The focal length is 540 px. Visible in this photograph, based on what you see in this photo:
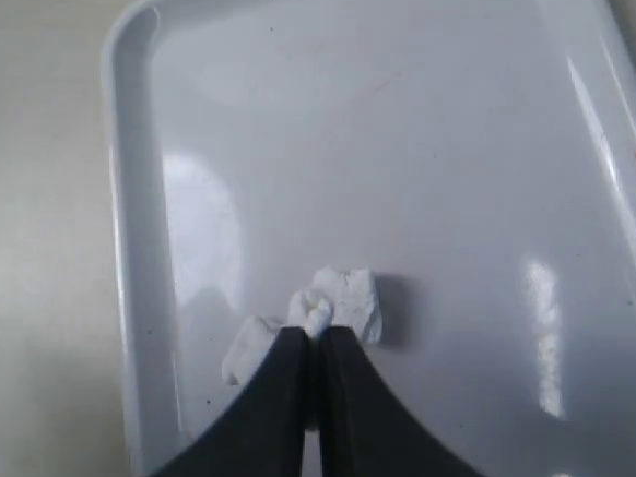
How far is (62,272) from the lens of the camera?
23.1 centimetres

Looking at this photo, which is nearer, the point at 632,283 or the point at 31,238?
the point at 632,283

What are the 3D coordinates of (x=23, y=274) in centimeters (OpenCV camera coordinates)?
(-12.8, 1.6, 23.6)

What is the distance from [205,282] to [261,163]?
0.05 m

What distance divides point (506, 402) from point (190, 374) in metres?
0.11

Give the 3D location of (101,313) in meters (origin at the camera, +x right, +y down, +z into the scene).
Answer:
(-0.089, 0.031, 0.222)

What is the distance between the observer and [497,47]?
20.0 cm

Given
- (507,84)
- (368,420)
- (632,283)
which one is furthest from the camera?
(507,84)

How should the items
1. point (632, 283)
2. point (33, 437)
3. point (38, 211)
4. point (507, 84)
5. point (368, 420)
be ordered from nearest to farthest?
point (368, 420) < point (632, 283) < point (507, 84) < point (33, 437) < point (38, 211)

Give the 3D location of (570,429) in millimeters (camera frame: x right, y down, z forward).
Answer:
(78, 59, 171)

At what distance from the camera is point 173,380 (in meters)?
0.21

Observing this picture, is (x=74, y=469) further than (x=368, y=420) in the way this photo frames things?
Yes

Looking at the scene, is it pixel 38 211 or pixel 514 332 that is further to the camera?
pixel 38 211

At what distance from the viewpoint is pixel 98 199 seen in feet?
0.77

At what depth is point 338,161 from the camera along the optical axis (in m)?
0.21

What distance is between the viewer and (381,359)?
0.19m

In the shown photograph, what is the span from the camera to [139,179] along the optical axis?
0.748ft

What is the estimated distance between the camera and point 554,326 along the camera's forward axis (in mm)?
177

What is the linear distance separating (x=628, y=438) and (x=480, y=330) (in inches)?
2.05

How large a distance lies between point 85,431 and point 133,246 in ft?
0.24

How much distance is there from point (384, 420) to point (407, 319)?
0.364 ft

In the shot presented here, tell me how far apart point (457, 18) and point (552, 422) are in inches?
5.83

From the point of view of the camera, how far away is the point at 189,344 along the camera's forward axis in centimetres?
21.0
